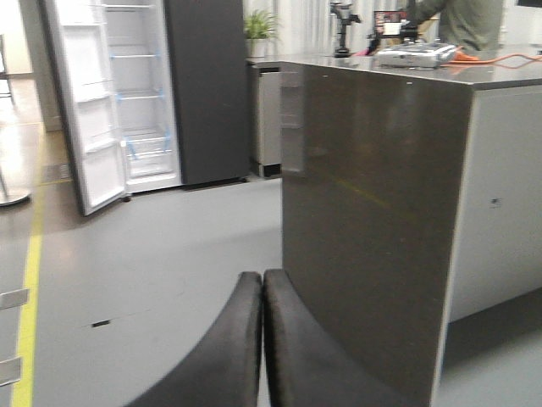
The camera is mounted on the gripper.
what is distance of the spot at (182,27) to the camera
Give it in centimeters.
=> around 255.1 centimeters
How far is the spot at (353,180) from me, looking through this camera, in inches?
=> around 47.0 inches
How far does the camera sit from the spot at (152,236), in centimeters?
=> around 224.1 centimeters
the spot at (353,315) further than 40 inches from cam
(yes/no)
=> yes
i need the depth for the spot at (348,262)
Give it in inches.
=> around 51.1 inches
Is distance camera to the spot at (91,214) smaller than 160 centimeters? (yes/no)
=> no
